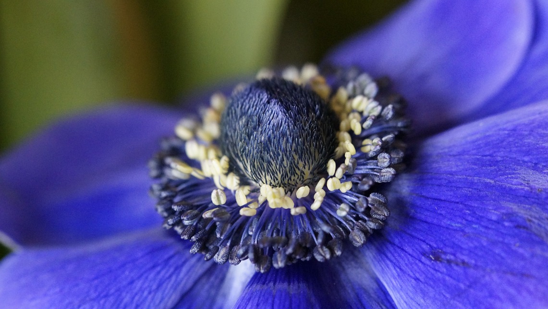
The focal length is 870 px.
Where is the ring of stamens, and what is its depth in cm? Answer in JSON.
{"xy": [279, 209], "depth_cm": 9.2}
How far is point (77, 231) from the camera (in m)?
0.11
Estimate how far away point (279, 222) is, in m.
0.09
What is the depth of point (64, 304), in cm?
9.0
